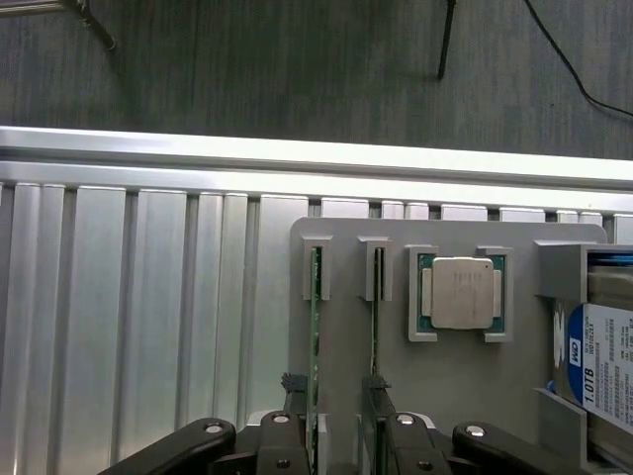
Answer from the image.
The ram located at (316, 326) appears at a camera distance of 0.237 meters.
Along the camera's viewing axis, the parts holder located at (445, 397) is 0.246 meters out.
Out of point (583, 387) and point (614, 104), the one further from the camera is point (614, 104).
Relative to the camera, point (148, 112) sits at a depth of 1.074 meters.
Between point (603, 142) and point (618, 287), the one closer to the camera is point (618, 287).
